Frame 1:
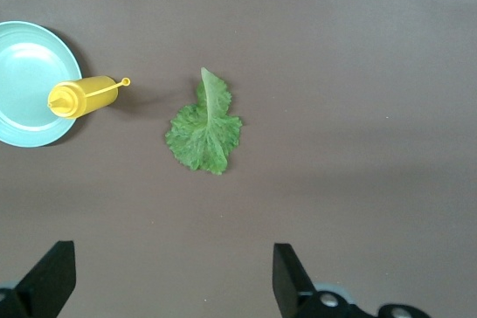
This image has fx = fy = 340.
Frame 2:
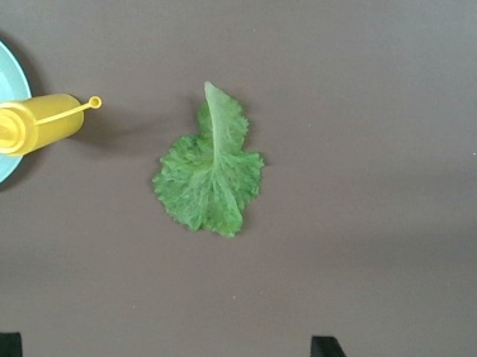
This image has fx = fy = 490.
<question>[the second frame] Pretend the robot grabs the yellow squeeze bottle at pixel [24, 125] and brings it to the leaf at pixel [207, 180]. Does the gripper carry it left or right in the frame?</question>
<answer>right</answer>
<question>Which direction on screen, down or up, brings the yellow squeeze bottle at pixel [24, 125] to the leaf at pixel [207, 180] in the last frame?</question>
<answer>down</answer>
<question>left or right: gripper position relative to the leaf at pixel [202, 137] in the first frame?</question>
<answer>left</answer>
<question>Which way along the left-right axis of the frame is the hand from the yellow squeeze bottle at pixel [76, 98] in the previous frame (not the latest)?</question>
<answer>right</answer>
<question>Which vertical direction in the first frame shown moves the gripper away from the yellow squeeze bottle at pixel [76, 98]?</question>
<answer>down</answer>
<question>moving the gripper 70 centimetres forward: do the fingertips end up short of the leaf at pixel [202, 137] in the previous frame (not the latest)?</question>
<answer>no</answer>
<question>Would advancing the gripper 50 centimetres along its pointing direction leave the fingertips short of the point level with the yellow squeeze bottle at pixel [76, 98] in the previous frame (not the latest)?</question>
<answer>no</answer>
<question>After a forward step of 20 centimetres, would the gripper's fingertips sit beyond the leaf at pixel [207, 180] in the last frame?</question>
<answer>no</answer>
